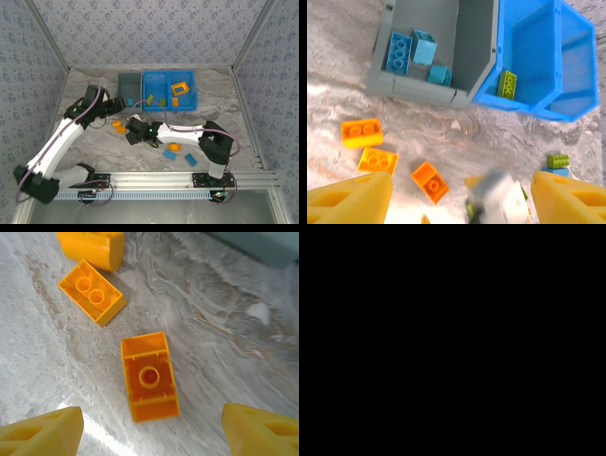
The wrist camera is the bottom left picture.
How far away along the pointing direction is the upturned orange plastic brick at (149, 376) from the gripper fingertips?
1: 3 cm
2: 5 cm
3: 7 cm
1
